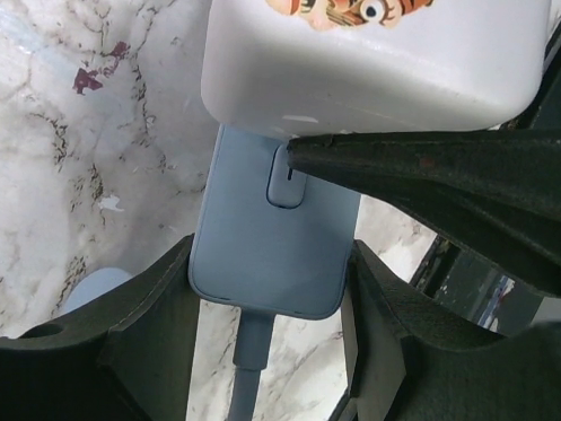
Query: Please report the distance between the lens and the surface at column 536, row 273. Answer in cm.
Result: 11
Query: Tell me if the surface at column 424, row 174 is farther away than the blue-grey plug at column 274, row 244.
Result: no
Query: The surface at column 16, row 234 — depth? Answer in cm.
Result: 16
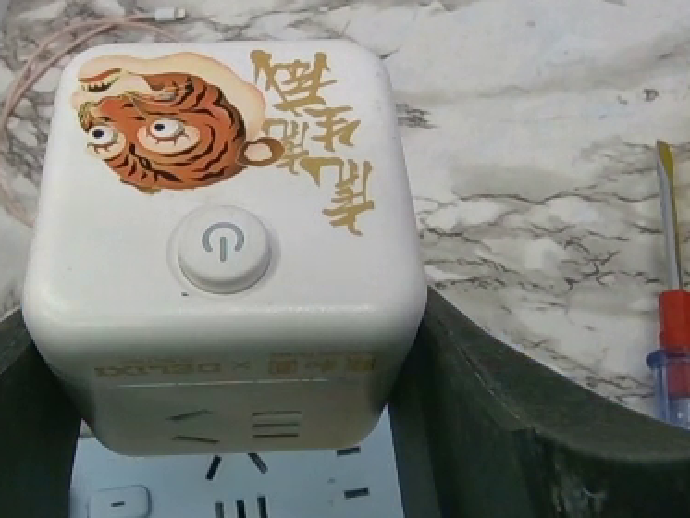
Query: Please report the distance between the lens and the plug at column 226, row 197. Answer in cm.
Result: 10
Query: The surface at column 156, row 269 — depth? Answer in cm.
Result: 10
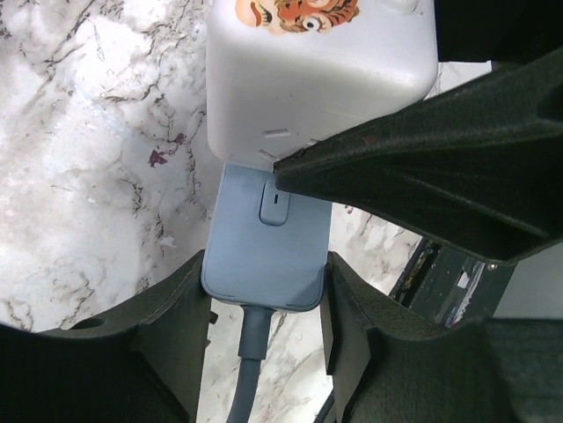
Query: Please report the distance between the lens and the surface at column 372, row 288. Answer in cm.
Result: 10
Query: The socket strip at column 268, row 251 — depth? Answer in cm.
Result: 12
